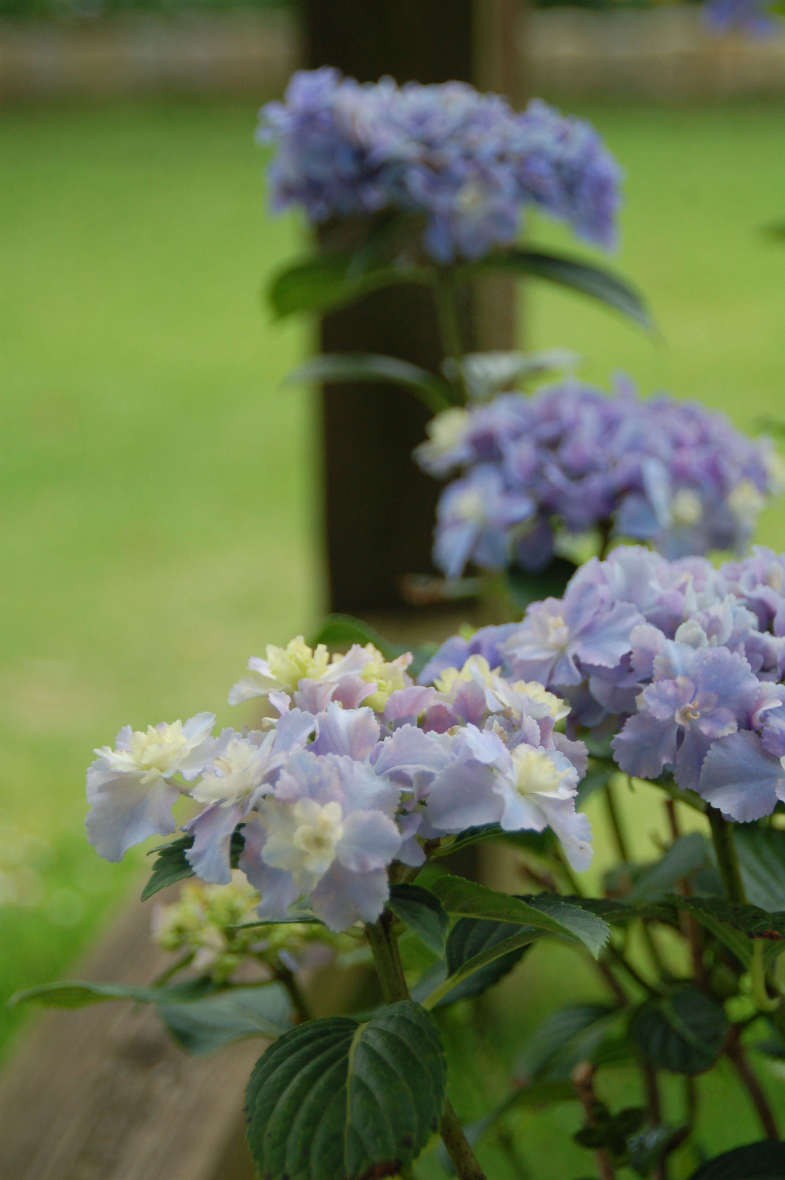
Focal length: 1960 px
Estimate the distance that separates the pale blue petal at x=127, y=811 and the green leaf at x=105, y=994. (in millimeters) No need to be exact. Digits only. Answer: 89
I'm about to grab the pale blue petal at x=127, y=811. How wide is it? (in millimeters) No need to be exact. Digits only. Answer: 26
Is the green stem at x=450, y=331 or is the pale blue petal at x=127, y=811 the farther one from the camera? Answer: green stem
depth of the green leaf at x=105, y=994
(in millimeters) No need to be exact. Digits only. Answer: 587
